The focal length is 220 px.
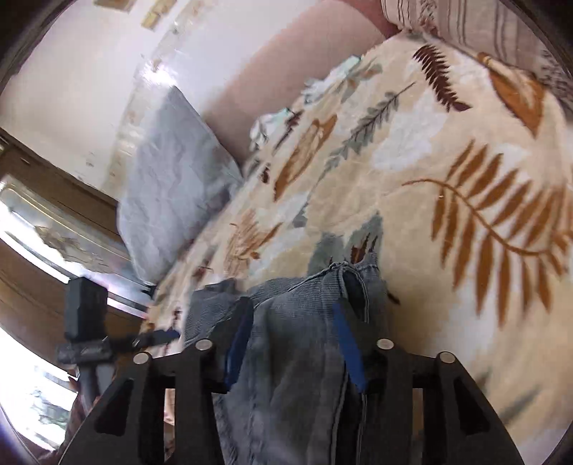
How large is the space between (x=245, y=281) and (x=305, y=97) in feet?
1.51

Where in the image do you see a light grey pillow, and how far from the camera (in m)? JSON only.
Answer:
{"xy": [172, 190], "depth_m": 0.519}

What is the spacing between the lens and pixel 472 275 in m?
0.10

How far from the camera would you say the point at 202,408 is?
0.05m

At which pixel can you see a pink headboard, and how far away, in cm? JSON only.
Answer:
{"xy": [287, 64], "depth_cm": 44.9}

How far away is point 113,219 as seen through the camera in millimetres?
922

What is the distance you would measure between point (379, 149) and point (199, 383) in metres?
0.25

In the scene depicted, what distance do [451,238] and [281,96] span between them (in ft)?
1.88

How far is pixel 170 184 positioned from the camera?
0.52 m

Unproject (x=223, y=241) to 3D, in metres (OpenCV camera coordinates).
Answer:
(-0.140, -0.008, 0.440)

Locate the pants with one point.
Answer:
(297, 340)

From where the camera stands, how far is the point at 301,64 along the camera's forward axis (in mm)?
439

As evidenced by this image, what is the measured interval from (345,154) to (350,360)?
0.798 feet

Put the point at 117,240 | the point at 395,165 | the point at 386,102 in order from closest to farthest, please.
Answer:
the point at 395,165, the point at 386,102, the point at 117,240

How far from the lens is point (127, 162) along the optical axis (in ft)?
2.84

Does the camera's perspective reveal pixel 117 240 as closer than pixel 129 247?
No

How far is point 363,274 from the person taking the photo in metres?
0.14

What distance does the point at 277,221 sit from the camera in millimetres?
309

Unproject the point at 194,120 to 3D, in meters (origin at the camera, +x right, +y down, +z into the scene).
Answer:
(-0.248, -0.322, 0.463)

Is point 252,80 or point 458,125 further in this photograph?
point 252,80
